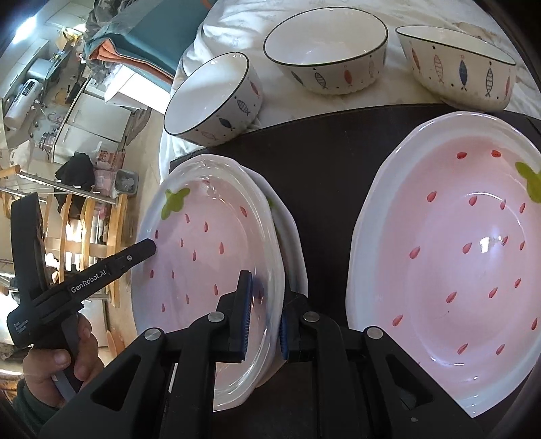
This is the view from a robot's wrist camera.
The surface at 242,102 is at a depth of 6.2 inches.
The actual distance between the surface at 242,102 and the surface at 282,125 is close to 1.7 inches.
The surface at 282,125 sits 6.9 inches from the camera.
Looking through the camera, the surface at 386,195 is about 3.9 inches away.
From the camera's viewpoint, the farther of the surface at 89,284 and the surface at 211,365 is the surface at 89,284.
In camera coordinates, the surface at 266,46 has a depth of 5.5 inches.
The range from the camera to the surface at 214,100 is 8.8 inches.
